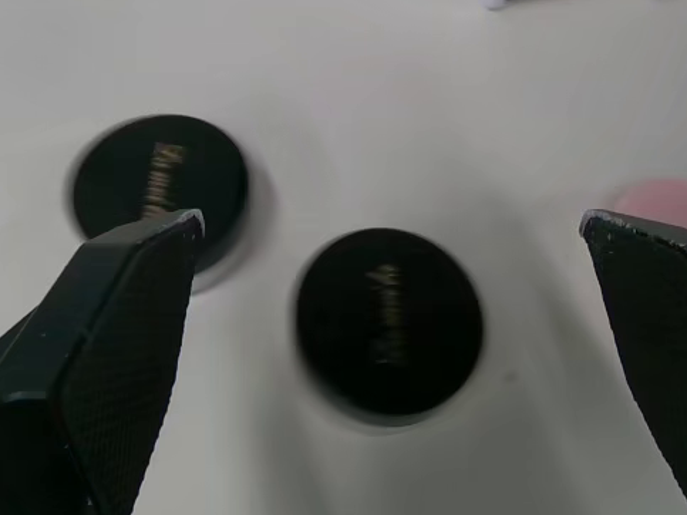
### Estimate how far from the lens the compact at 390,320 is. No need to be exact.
The compact at 390,320 has a depth from the camera of 14 centimetres.

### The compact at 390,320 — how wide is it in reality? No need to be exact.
A grasp on the compact at 390,320 requires a jaw opening of about 5 centimetres.

